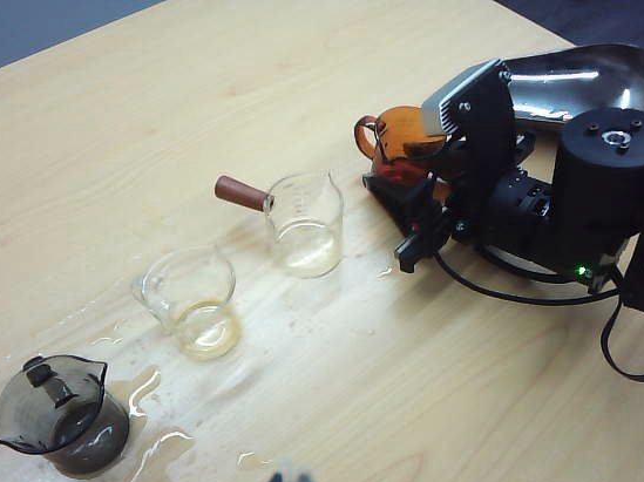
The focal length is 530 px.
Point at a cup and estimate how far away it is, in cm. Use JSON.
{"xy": [187, 287], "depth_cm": 42.1}
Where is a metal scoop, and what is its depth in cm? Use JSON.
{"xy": [557, 85], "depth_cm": 52.7}
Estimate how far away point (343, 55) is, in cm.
59.8
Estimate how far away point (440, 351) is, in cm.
39.3
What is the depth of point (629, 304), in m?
0.339
